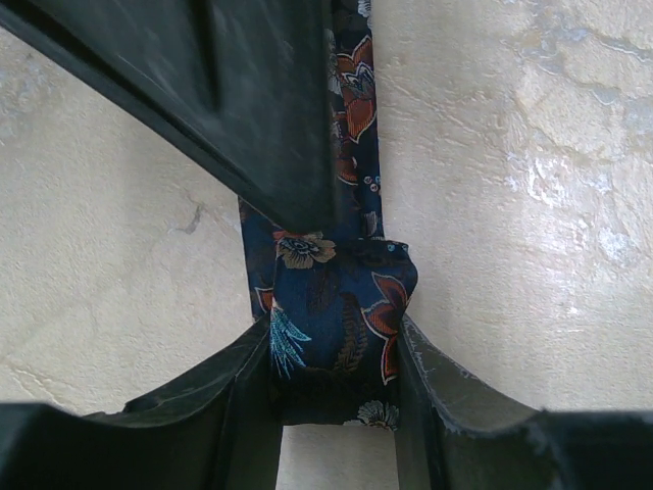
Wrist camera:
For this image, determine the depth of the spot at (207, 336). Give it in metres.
0.165 m

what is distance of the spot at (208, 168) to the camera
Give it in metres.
0.096 m

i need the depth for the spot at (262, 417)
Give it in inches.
4.0 in

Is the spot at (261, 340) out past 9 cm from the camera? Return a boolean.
true

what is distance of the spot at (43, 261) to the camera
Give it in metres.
0.181 m

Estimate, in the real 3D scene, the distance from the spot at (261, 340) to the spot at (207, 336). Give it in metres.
0.059 m

